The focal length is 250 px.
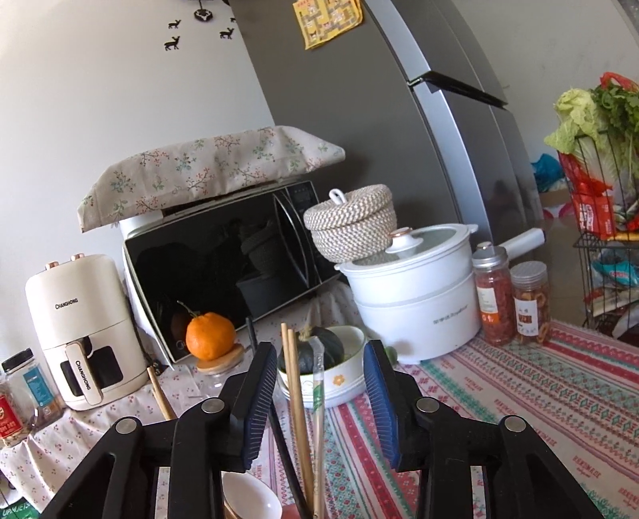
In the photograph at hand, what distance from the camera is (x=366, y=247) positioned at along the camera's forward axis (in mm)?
501

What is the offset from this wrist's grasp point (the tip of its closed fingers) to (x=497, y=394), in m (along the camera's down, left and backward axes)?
(0.130, -0.230, -0.169)

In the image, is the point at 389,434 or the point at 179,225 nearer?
the point at 389,434

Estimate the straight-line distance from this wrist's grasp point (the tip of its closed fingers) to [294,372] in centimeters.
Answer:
3.9

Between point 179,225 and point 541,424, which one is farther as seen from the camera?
point 179,225

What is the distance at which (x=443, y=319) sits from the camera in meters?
0.406

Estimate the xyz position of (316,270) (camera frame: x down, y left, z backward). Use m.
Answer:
(0.007, 0.009, -0.697)

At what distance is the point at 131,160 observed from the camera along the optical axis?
429 millimetres

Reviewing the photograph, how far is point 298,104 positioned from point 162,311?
79.3 cm

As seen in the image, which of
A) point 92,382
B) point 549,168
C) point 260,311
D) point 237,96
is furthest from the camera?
point 549,168

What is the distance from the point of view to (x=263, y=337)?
631 millimetres

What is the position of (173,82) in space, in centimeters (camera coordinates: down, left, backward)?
(-67.4, 53.6, -79.4)

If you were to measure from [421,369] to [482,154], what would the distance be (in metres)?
0.582

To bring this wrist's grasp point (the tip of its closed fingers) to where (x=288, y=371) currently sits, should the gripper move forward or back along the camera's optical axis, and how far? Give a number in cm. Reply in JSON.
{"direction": "forward", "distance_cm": 2.8}

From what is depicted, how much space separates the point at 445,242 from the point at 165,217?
0.492 meters

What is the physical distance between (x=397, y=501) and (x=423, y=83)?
78.0 centimetres

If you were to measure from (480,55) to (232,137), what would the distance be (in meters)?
1.305

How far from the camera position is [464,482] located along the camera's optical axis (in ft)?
0.146

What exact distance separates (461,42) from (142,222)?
129.4cm

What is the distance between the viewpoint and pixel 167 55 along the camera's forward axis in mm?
769

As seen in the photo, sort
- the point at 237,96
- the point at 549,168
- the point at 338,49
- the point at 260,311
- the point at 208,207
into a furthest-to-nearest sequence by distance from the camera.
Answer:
1. the point at 549,168
2. the point at 237,96
3. the point at 338,49
4. the point at 260,311
5. the point at 208,207

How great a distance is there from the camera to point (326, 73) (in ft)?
2.428

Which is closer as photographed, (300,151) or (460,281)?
(460,281)

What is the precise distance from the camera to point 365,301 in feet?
1.512

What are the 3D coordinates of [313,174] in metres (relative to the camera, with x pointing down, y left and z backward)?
(-0.248, 0.020, -0.742)

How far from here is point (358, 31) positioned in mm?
592

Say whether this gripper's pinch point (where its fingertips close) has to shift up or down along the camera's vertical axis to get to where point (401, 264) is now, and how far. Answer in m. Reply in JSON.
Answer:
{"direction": "up", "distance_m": 0.040}
